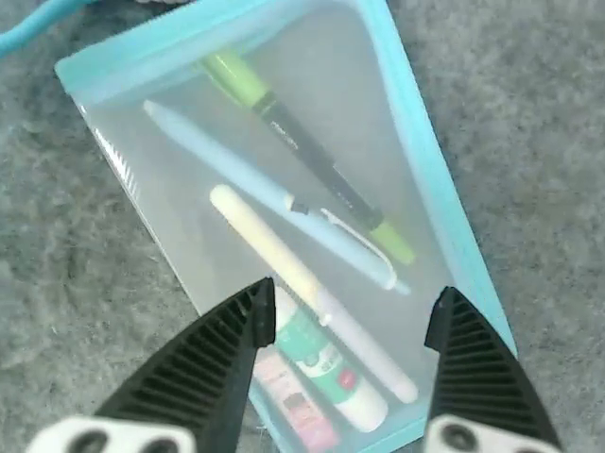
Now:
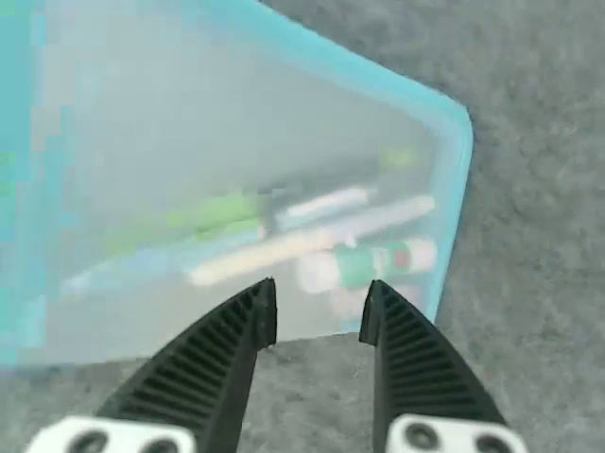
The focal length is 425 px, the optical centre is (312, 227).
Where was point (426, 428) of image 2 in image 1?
on the gripper
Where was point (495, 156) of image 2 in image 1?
[488, 134]
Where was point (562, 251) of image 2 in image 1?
[569, 247]
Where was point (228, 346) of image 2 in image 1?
on the gripper
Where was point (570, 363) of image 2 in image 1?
[576, 376]
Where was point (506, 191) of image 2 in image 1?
[501, 176]
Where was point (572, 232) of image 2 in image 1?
[580, 224]
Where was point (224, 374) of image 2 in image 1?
on the gripper
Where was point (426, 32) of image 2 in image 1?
out of view
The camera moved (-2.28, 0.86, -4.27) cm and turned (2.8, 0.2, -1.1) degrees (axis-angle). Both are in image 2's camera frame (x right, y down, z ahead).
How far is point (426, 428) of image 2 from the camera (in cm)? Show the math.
Match in image 1: it moves with the camera, so can't triangulate
Depth by eye ≈ 7.4 cm
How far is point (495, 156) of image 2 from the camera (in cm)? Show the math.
Match in image 1: (488, 134)
Lens distortion: small
Without the rotation = (488, 134) rotated by (-2.8, -0.2, 1.1) degrees = (486, 159)
Disparity in x = 486 − 495 = -9 px, too small to triangulate
Depth by eye ≈ 24.9 cm
